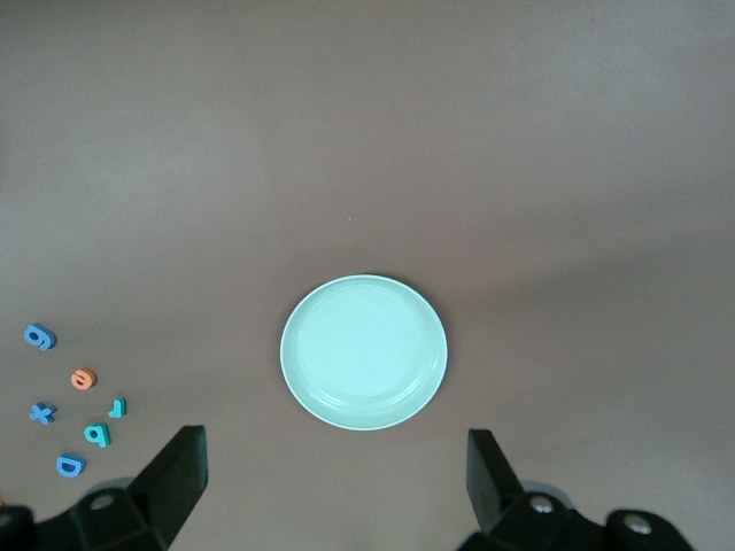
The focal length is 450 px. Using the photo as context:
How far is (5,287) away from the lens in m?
0.53

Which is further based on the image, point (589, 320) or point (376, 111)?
point (589, 320)

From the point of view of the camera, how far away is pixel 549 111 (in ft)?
1.59

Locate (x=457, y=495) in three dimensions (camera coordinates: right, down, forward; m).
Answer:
(0.119, 0.297, 0.602)

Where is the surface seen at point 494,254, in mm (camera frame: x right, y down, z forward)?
(146, -27, 522)

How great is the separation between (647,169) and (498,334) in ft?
0.83

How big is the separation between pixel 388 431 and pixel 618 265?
0.35 metres

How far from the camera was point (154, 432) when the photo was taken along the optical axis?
581mm

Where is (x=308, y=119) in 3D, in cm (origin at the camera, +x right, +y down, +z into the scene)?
(-6.8, -17.3, 48.7)

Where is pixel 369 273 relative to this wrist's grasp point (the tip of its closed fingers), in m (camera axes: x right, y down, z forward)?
(0.010, -0.064, 0.365)

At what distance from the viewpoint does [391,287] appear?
1.705ft

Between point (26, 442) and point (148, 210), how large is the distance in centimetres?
36.5

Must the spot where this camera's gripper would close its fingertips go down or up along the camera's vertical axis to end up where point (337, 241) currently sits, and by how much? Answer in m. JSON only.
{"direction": "up", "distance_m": 0.101}

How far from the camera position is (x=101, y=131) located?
49.0 centimetres

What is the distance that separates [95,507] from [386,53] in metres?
0.48

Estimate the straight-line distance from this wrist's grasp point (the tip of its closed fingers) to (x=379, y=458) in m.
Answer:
0.46

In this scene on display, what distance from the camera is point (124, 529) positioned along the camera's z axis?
0.317ft

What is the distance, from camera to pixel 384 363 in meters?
0.55

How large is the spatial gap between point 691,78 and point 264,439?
0.66m

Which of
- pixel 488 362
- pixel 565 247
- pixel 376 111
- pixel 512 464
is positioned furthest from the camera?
pixel 512 464

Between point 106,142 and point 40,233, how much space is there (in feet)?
0.45

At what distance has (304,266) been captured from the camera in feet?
1.73

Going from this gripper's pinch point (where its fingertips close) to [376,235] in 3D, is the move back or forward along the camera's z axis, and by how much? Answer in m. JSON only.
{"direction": "forward", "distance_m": 0.354}

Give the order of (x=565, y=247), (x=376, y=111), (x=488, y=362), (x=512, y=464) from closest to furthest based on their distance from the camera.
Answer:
(x=376, y=111) < (x=565, y=247) < (x=488, y=362) < (x=512, y=464)

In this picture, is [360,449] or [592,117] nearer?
[592,117]

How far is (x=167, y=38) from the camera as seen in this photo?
46.7 cm
